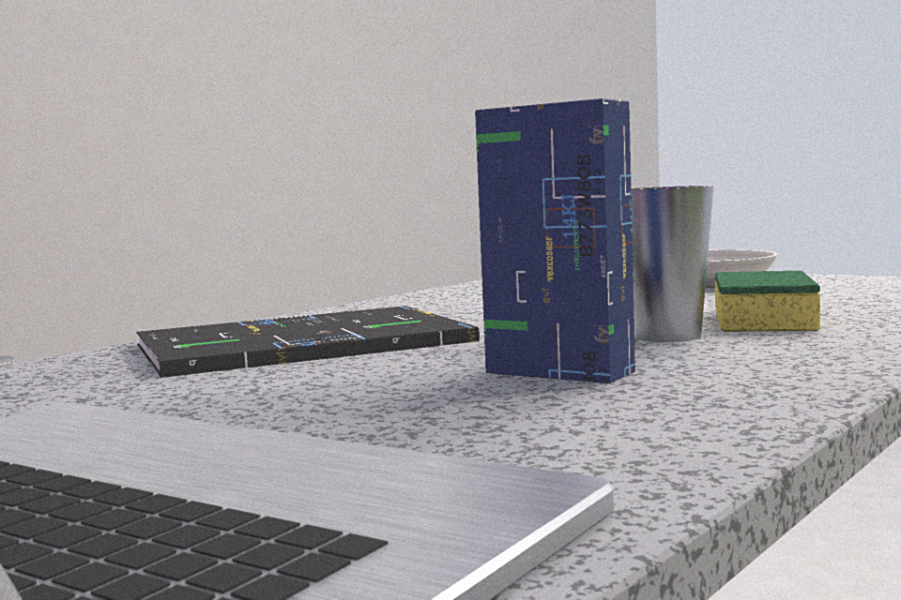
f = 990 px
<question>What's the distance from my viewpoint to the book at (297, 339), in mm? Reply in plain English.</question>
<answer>From the lens, the book at (297, 339) is about 756 mm away.</answer>
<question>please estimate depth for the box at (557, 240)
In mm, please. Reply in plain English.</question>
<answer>The range from the camera to the box at (557, 240) is 611 mm.</answer>
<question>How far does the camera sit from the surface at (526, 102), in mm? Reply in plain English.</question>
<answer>The surface at (526, 102) sits 5245 mm from the camera.</answer>
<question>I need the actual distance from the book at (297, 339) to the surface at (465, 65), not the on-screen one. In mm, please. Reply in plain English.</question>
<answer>Going straight from the book at (297, 339) to the surface at (465, 65) covers 4340 mm.</answer>
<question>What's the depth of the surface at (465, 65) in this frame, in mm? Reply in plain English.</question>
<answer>From where the picture was taken, the surface at (465, 65) is about 4923 mm away.</answer>
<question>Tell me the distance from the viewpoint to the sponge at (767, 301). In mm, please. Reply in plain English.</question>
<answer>Along the camera's viewing axis, the sponge at (767, 301) is 762 mm out.</answer>
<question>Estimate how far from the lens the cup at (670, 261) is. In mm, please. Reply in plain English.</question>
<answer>Relative to the camera, the cup at (670, 261) sits at a depth of 725 mm.</answer>
